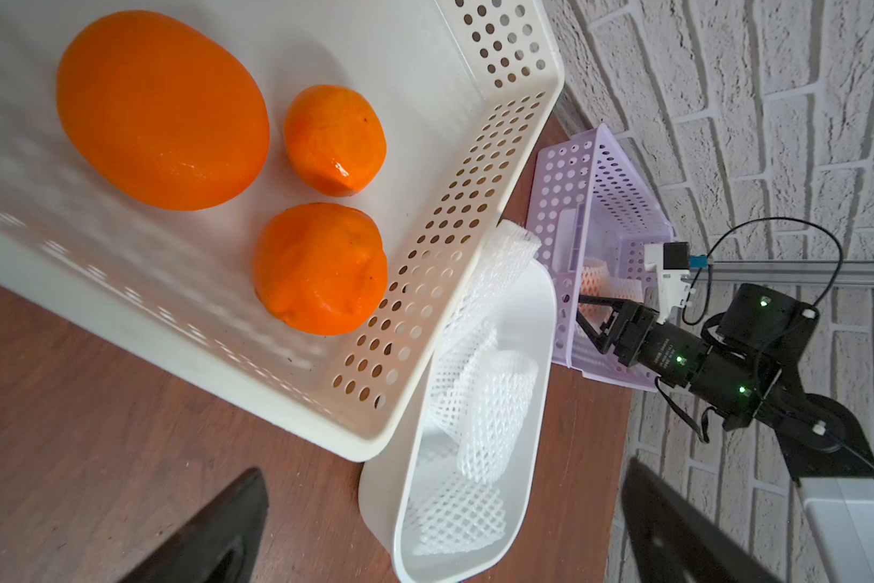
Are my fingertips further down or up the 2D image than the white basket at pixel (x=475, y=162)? down
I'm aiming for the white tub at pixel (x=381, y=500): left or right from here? left
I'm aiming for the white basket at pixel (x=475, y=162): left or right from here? right
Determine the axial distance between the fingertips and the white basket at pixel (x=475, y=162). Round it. 26 centimetres
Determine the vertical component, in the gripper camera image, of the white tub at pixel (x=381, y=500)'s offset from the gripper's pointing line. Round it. down by 15 centimetres
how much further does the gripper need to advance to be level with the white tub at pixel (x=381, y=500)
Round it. 9 centimetres
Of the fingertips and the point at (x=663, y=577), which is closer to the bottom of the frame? the point at (x=663, y=577)
